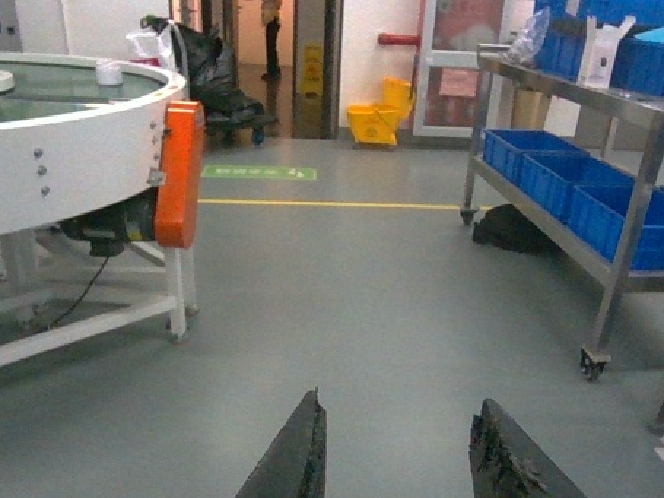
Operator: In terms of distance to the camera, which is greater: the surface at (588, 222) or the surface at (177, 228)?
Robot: The surface at (588, 222)
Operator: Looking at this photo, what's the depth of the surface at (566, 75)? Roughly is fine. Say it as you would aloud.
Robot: Two hundred forty-one centimetres
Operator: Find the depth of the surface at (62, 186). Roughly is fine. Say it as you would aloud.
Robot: One hundred forty-two centimetres
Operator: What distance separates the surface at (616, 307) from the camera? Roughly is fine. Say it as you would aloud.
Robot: One hundred eighty-three centimetres
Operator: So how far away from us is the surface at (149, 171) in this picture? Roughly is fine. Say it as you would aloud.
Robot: One hundred sixty-nine centimetres
